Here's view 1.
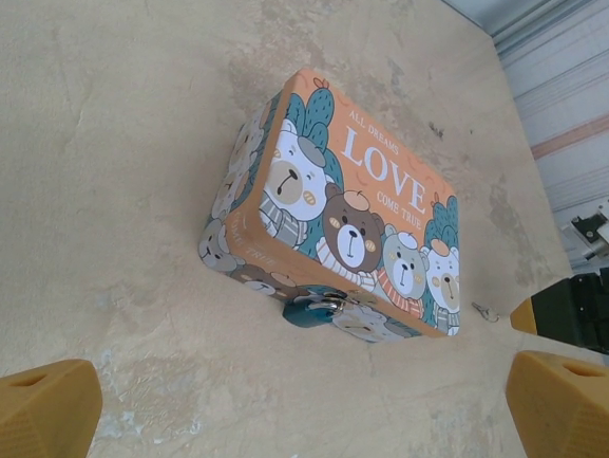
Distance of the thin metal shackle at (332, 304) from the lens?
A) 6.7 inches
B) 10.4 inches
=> B
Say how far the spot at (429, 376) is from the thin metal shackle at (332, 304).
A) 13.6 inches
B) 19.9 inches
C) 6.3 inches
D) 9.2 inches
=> C
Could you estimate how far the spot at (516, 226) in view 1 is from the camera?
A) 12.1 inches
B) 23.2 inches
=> B
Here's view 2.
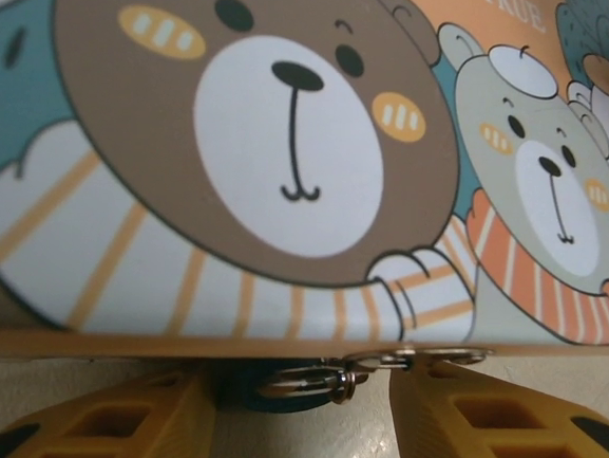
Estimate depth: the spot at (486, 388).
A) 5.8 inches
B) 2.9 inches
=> B
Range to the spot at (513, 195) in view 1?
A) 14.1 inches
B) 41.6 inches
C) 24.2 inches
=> C
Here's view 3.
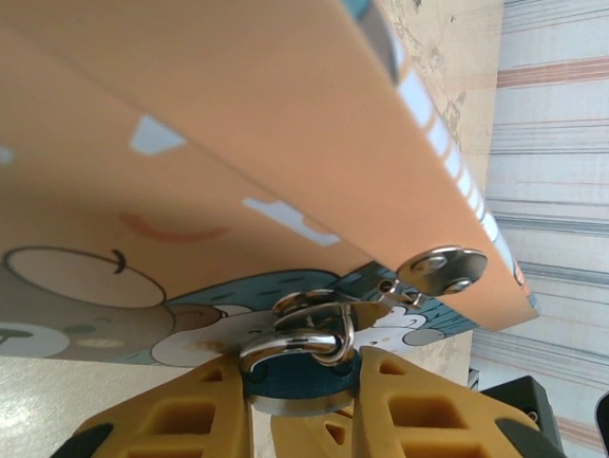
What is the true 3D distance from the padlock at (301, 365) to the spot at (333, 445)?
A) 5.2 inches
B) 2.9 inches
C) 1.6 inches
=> C
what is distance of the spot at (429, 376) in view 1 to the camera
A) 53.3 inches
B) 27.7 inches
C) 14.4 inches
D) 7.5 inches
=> C
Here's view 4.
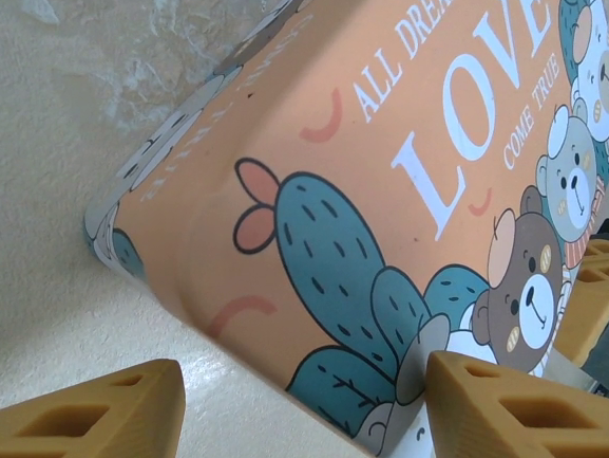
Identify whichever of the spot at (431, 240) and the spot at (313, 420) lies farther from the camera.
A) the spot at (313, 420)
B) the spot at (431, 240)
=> A
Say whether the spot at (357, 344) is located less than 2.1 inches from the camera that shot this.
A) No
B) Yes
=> A
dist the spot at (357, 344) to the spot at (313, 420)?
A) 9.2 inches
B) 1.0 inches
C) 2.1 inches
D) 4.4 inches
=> D
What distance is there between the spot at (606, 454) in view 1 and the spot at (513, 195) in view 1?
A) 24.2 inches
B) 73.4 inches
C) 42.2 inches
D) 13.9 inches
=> A
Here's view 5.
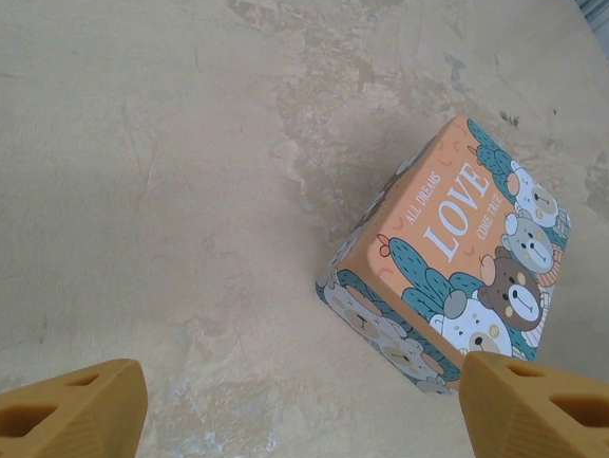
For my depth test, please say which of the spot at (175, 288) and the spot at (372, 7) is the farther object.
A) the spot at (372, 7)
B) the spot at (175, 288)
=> A
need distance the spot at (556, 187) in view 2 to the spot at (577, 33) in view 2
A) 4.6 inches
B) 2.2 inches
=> B
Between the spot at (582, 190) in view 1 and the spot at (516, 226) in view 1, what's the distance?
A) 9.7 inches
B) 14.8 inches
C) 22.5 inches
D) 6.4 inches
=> A
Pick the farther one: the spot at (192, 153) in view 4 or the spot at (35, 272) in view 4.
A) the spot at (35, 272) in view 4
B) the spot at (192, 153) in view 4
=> A
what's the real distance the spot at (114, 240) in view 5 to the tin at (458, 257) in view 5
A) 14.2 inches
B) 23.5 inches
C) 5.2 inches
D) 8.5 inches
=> D
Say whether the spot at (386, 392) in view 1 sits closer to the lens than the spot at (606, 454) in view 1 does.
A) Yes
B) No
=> B
